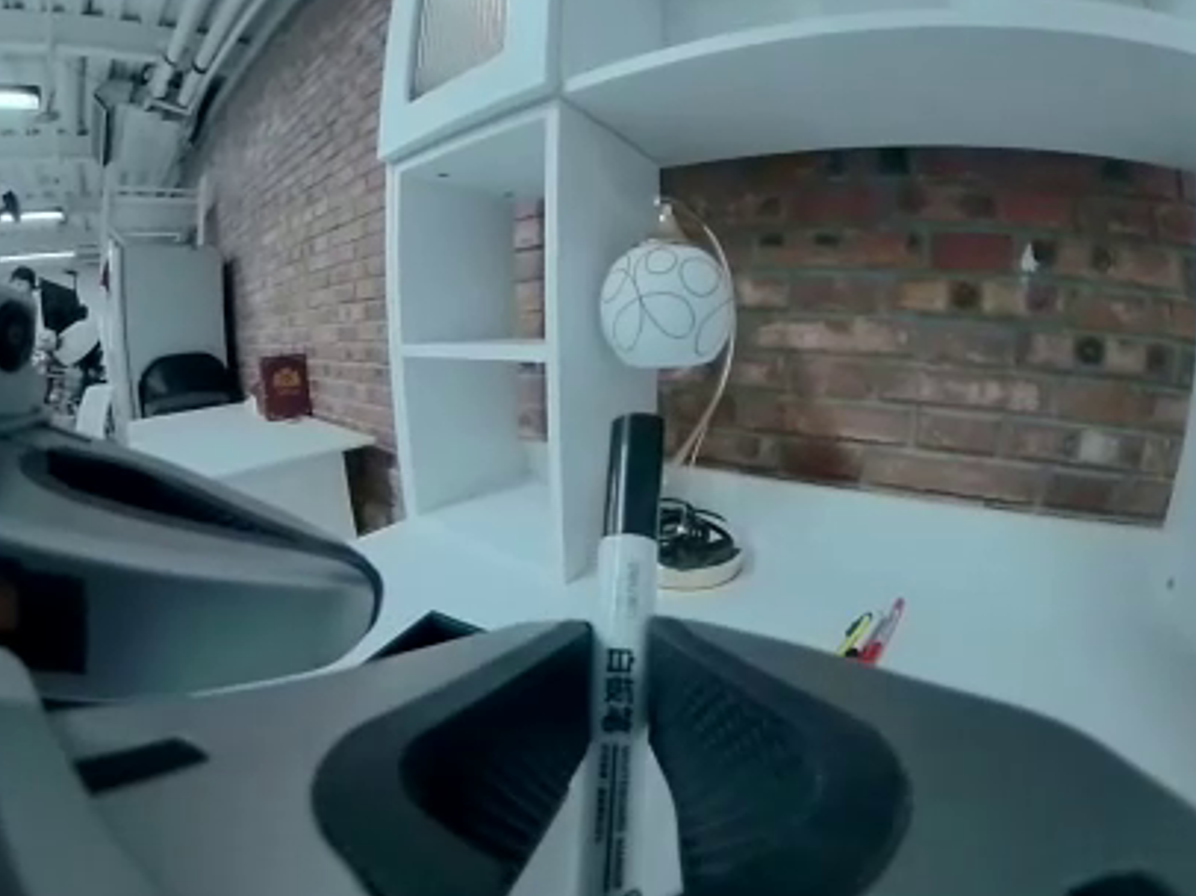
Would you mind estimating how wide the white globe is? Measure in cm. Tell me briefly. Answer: About 11.9 centimetres across.
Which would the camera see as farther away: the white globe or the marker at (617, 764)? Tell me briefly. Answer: The white globe, by depth.
